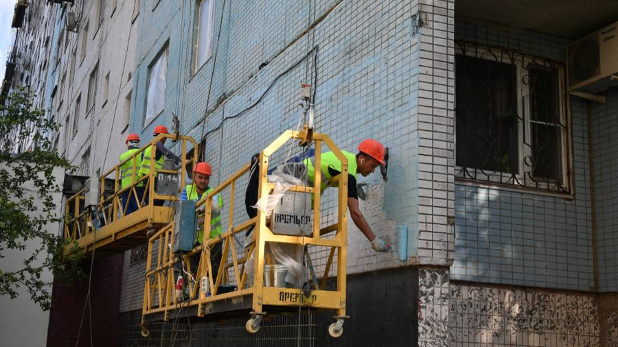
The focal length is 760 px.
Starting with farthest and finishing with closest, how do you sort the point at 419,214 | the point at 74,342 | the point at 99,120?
the point at 99,120 > the point at 74,342 > the point at 419,214

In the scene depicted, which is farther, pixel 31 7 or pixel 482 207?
pixel 31 7

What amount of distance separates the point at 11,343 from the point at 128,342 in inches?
87.5

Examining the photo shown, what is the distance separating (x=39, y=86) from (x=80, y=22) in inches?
553

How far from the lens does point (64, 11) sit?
32.3 meters

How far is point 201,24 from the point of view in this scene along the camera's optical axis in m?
14.0

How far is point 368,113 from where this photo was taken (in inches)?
289

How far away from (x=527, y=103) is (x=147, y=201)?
6.79 m

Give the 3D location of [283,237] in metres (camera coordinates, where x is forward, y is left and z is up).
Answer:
(6.07, 0.20, -0.51)

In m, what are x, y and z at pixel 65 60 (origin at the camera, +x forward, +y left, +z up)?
(31.12, 9.93, 4.64)

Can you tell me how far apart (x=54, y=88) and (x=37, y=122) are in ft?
68.4

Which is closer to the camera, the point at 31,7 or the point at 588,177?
the point at 588,177

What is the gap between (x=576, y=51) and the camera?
8266mm

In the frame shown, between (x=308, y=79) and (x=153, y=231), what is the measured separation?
383 cm

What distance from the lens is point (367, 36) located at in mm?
7602

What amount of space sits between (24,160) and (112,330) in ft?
15.1

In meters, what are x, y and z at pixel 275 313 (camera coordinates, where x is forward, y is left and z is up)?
(6.57, 0.29, -1.20)

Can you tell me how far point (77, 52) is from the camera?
92.3 ft

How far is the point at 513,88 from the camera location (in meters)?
8.17

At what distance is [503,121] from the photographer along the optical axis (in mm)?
8055

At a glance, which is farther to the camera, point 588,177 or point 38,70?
point 38,70

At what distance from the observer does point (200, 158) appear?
41.8 feet

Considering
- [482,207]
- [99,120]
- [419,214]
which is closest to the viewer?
[419,214]
